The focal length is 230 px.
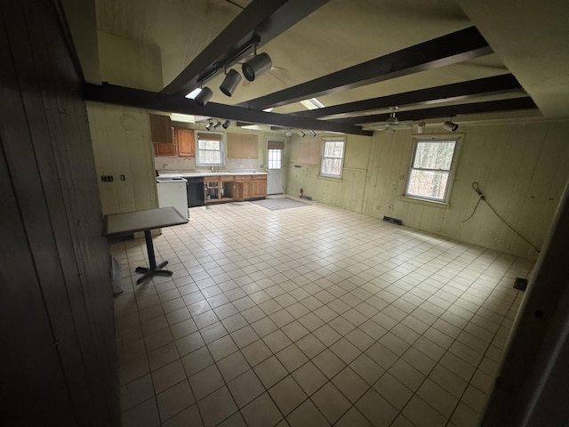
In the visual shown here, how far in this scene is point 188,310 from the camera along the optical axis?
2305 mm

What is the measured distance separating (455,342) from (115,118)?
16.5 feet

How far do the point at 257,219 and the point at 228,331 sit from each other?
348 centimetres

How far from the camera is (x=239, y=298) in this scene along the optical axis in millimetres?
2520

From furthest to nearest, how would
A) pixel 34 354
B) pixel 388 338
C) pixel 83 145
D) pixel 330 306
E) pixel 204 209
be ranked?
pixel 204 209
pixel 330 306
pixel 388 338
pixel 83 145
pixel 34 354

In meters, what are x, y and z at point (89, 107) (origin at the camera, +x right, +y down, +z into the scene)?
(-2.73, -1.49, 3.18)

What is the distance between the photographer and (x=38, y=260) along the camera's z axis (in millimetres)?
513

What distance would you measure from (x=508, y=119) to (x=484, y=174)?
937mm

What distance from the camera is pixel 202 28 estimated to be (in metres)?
2.51

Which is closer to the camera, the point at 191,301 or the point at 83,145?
the point at 83,145

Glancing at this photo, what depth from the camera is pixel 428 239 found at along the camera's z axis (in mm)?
4602

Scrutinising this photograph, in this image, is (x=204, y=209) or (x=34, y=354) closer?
(x=34, y=354)

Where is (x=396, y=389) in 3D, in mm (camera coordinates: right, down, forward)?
(810, 1275, 1648)

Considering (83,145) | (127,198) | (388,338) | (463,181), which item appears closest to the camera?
(83,145)

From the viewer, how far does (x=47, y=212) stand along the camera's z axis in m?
0.63

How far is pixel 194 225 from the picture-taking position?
4844mm

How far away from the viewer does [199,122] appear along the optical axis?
609 centimetres

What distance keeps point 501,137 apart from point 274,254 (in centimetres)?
442

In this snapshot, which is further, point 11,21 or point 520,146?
point 520,146

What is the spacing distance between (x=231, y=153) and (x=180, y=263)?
4.76 metres

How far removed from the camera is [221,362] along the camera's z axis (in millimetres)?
1768

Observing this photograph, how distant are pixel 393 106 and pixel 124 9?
329cm

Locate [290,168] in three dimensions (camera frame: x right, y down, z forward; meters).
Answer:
(0.21, -1.65, 8.34)
